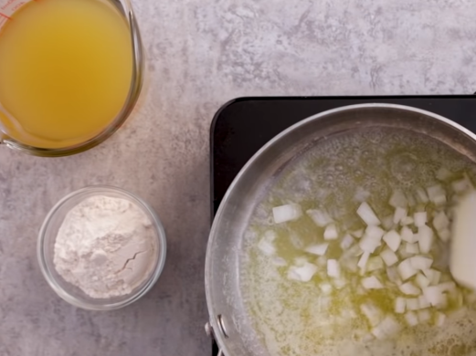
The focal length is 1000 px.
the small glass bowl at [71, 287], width I'd put it at 9cm.
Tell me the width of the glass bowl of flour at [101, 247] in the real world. That'd be about 9cm.
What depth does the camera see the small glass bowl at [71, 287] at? Roughly 71cm from the viewpoint.
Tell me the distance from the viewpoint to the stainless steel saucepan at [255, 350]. Depth: 64cm.
